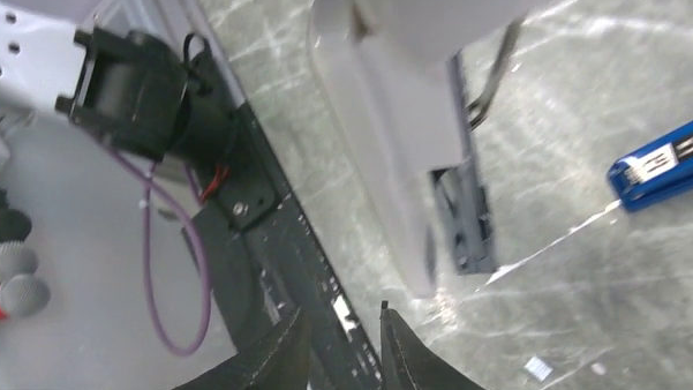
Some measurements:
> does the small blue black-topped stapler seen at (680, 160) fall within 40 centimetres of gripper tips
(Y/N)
Y.
